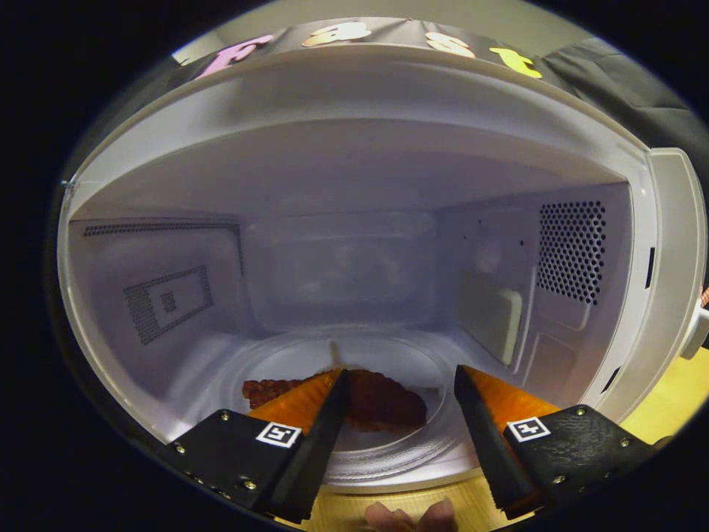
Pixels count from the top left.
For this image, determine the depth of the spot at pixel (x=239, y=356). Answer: About 211 millimetres
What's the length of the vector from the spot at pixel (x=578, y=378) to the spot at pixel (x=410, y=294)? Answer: About 223 millimetres
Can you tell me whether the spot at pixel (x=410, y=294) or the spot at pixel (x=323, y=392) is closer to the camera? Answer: The spot at pixel (x=323, y=392)
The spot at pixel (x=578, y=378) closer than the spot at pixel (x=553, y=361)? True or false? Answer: True
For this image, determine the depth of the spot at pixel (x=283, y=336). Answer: About 262 millimetres
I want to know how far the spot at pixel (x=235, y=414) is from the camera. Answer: About 70 millimetres
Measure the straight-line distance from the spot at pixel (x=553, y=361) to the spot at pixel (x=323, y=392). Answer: About 136 millimetres
